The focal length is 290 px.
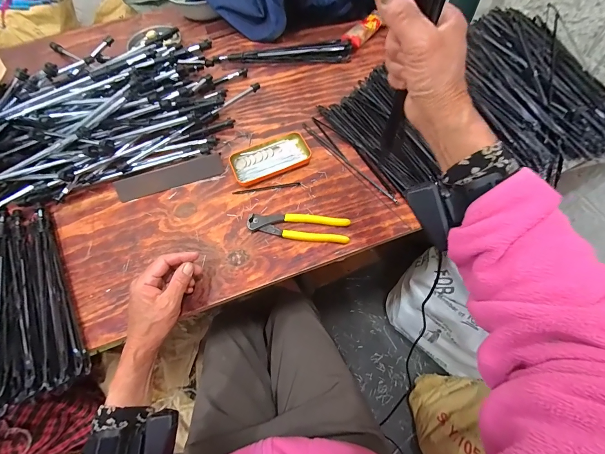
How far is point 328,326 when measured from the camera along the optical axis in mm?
1130

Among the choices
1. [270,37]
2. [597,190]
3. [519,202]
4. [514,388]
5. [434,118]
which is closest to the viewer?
[514,388]

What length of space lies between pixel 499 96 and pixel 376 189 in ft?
0.85

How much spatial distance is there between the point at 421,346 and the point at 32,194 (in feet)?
3.79

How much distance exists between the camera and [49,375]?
387mm

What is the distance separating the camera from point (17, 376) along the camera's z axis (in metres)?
0.38

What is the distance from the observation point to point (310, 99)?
648 mm

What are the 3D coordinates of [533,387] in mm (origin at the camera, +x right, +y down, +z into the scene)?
(155, 107, 194)

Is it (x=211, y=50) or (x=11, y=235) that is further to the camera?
(x=211, y=50)

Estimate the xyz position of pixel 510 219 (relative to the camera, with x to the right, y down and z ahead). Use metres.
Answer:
(0.166, -0.006, 0.231)

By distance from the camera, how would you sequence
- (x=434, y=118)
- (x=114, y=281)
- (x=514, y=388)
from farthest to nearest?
(x=114, y=281)
(x=434, y=118)
(x=514, y=388)

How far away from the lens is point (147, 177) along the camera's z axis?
0.55 m

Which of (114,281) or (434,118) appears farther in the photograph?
(114,281)

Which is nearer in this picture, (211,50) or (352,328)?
(211,50)

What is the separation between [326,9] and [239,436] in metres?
0.97

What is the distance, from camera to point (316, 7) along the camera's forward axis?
726mm

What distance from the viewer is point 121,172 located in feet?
1.80

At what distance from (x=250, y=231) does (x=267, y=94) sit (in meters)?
0.34

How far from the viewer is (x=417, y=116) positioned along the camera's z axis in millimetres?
283

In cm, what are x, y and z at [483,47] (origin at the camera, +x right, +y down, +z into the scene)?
(33.6, -33.5, 53.9)

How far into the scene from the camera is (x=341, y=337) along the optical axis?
1.12 metres

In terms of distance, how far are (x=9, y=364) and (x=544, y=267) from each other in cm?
61.3

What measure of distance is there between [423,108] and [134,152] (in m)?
0.54
